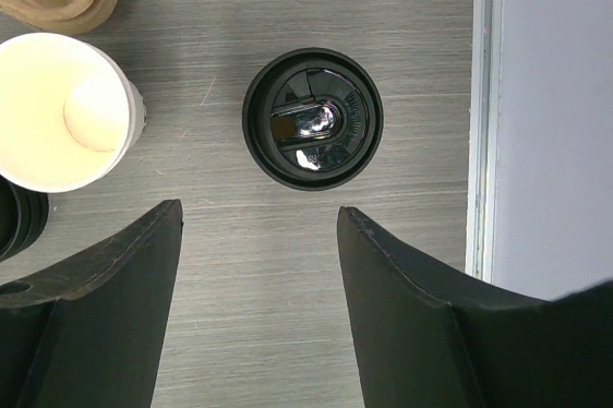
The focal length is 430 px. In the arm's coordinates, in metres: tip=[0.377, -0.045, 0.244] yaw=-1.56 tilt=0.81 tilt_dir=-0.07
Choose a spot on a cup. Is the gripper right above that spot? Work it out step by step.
Cup: at (57, 115)
Spot straight below the gripper: (241, 167)
Gap right in the image: about -0.143 m
Gap up in the image: about 0.044 m
Image right, in the arm's axes = (cos(yaw), sin(yaw)) = (cos(-1.56), sin(-1.56)) = (0.011, -1.000)
Image up, in the arm's axes = (-sin(yaw), cos(yaw)) = (1.000, 0.011)
Move = gap right * image right + gap up * image up = -0.143 * (0.011, -1.000) + 0.044 * (1.000, 0.011) = (0.042, 0.143) m
Target = tip + move = (0.377, -0.045) + (0.042, 0.143) = (0.419, 0.098) m
Length of the move = sqrt(0.042^2 + 0.143^2) = 0.149 m
Lined up (within 0.02 m)? 0.149 >= 0.02, so no
